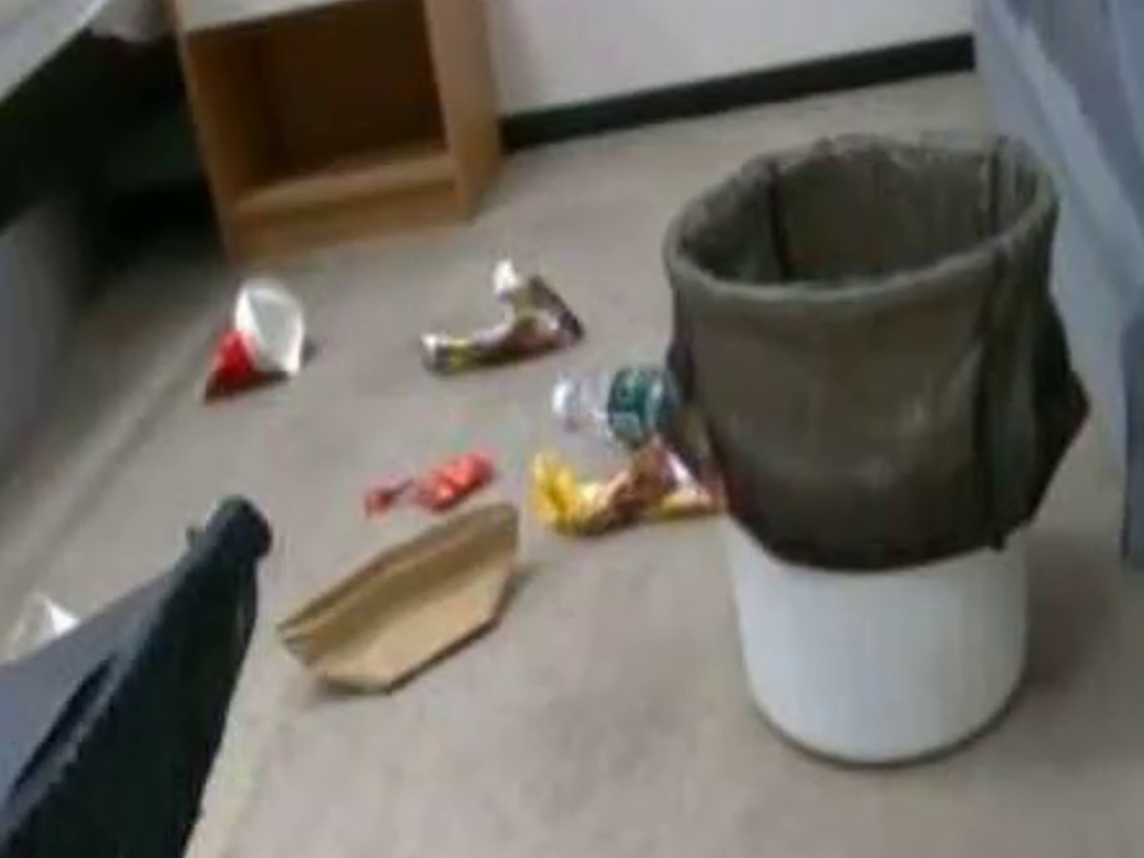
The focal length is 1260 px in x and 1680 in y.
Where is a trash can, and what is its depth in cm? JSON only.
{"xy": [877, 387], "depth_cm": 71.4}
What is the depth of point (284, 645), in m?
1.049
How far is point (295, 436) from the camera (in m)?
1.371
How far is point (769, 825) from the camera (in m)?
0.794
